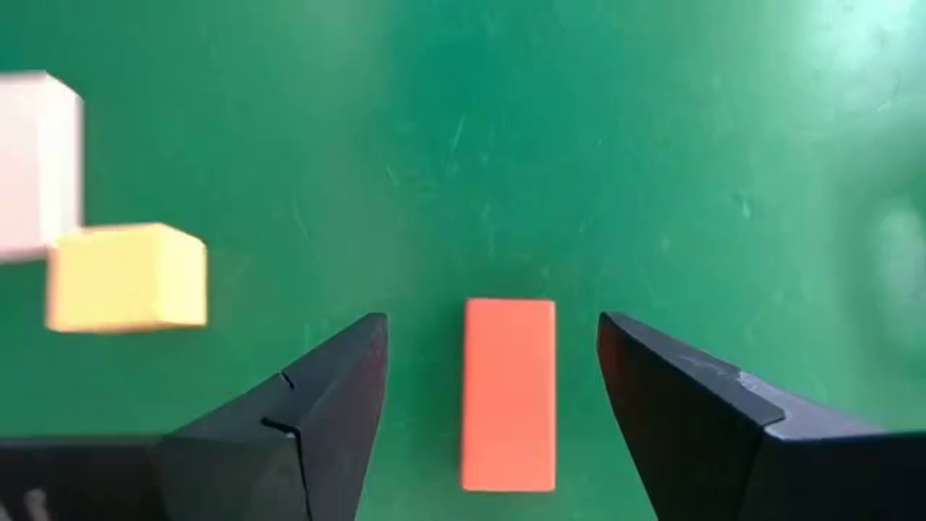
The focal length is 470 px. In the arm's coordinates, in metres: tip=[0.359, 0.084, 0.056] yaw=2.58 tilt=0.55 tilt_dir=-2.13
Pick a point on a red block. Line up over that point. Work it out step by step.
Red block: at (510, 391)
Where the gripper would land: (492, 337)
Error right in the picture ≈ 0.006 m
Error up in the picture ≈ -0.017 m
Picture right, in the arm's axes = (cos(yaw), sin(yaw)) = (cos(2.58), sin(2.58)) = (-0.846, 0.533)
Picture up, in the arm's axes = (-sin(yaw), cos(yaw)) = (-0.533, -0.846)
Move = error right × picture right + error up × picture up = 0.006 × (-0.846, 0.533) + (-0.017) × (-0.533, -0.846) = (0.004, 0.018) m
New position = tip + move = (0.359, 0.084) + (0.004, 0.018) = (0.363, 0.102) m
Distance to move = √(0.004² + 0.018²) = 0.018 m
Already lined up (within 0.02 m)? 0.018 < 0.02, so yes
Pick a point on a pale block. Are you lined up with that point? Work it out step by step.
Pale block: at (35, 164)
Where the gripper would land: (492, 337)
Error right in the picture ≈ -0.152 m
Error up in the picture ≈ 0.056 m
Picture right, in the arm's axes = (cos(yaw), sin(yaw)) = (cos(2.58), sin(2.58)) = (-0.846, 0.533)
Picture up, in the arm's axes = (-sin(yaw), cos(yaw)) = (-0.533, -0.846)
Move = error right × picture right + error up × picture up = -0.152 × (-0.846, 0.533) + 0.056 × (-0.533, -0.846) = (0.099, -0.128) m
New position = tip + move = (0.359, 0.084) + (0.099, -0.128) = (0.458, -0.044) m
Distance to move = √(0.099² + (-0.128)²) = 0.162 m
Lined up (within 0.02 m)? 0.162 ≥ 0.02, so no
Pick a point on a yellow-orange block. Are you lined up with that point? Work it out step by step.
Yellow-orange block: at (126, 278)
Where the gripper would land: (492, 337)
Error right in the picture ≈ -0.108 m
Error up in the picture ≈ 0.016 m
Picture right, in the arm's axes = (cos(yaw), sin(yaw)) = (cos(2.58), sin(2.58)) = (-0.846, 0.533)
Picture up, in the arm's axes = (-sin(yaw), cos(yaw)) = (-0.533, -0.846)
Move = error right × picture right + error up × picture up = -0.108 × (-0.846, 0.533) + 0.016 × (-0.533, -0.846) = (0.083, -0.071) m
New position = tip + move = (0.359, 0.084) + (0.083, -0.071) = (0.442, 0.013) m
Distance to move = √(0.083² + (-0.071)²) = 0.109 m
Lined up (within 0.02 m)? 0.109 ≥ 0.02, so no
